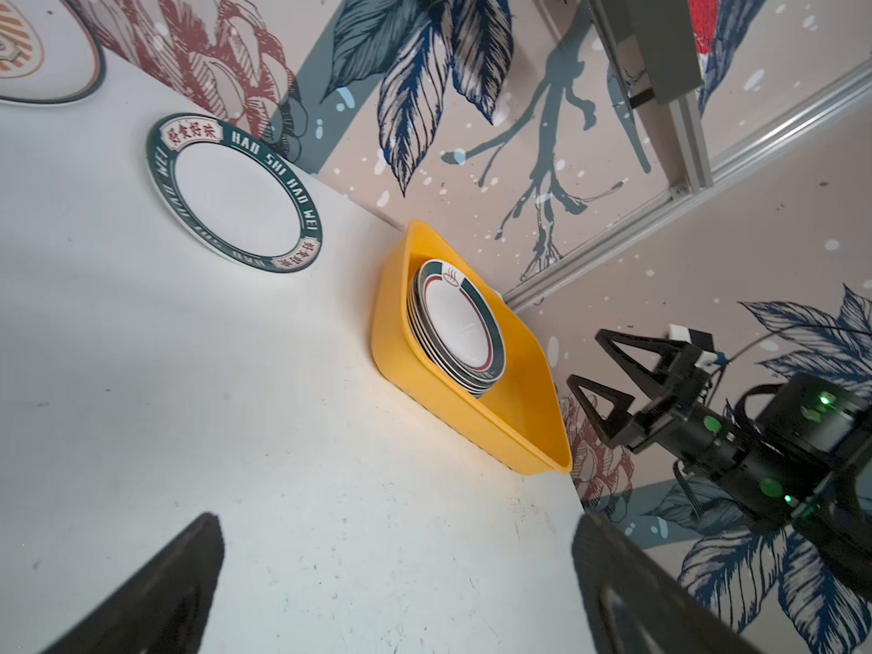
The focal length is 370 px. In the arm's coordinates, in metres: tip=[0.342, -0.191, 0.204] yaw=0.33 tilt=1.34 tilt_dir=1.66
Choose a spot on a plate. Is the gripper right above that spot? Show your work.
Plate: pixel (232, 192)
Spot straight below the gripper: (135, 623)
Gap right in the picture ≈ -0.058 m (as if seen from straight overhead; perspective puts the point's pixel right of the landing spot)
Gap up in the picture ≈ 0.323 m
Picture right, in the arm's axes = (cos(yaw), sin(yaw)) = (cos(0.33), sin(0.33)) = (0.946, 0.324)
Picture up, in the arm's axes = (-sin(yaw), cos(yaw)) = (-0.324, 0.946)
Move = gap right * picture right + gap up * picture up = -0.058 * (0.946, 0.324) + 0.323 * (-0.324, 0.946) = (-0.160, 0.287) m
Goal = tip + move = (0.342, -0.191) + (-0.160, 0.287) = (0.182, 0.096) m
Distance to move = sqrt((-0.160)^2 + 0.287^2) = 0.329 m
Lined up (within 0.02 m)? 0.329 >= 0.02, so no
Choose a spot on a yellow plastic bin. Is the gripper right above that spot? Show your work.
Yellow plastic bin: pixel (516, 441)
Spot straight below the gripper: (135, 623)
Gap right in the picture ≈ 0.327 m
Gap up in the picture ≈ 0.183 m
Picture right, in the arm's axes = (cos(yaw), sin(yaw)) = (cos(0.33), sin(0.33)) = (0.946, 0.324)
Picture up, in the arm's axes = (-sin(yaw), cos(yaw)) = (-0.324, 0.946)
Move = gap right * picture right + gap up * picture up = 0.327 * (0.946, 0.324) + 0.183 * (-0.324, 0.946) = (0.250, 0.279) m
Goal = tip + move = (0.342, -0.191) + (0.250, 0.279) = (0.592, 0.088) m
Distance to move = sqrt(0.250^2 + 0.279^2) = 0.375 m
Lined up (within 0.02 m)? 0.375 >= 0.02, so no
